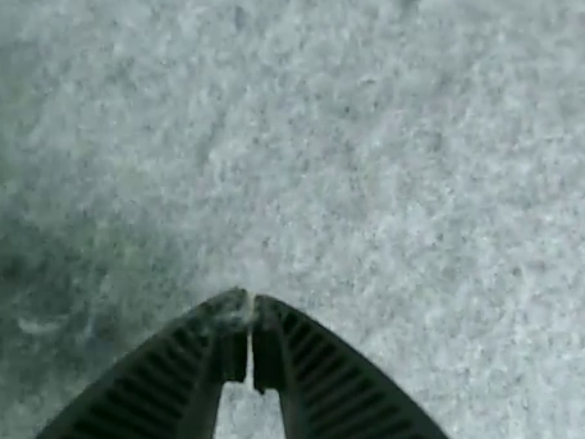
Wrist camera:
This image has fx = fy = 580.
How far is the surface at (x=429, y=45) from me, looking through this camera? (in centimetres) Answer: 17.1 cm
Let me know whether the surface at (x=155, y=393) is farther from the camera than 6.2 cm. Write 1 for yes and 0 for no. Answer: 1
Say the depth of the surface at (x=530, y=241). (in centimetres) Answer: 16.5 cm
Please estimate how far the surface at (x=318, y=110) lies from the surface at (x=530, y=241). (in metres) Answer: 0.072 m
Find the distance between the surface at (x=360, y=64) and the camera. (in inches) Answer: 6.7 in
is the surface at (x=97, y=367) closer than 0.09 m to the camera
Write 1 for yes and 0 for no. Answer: 0
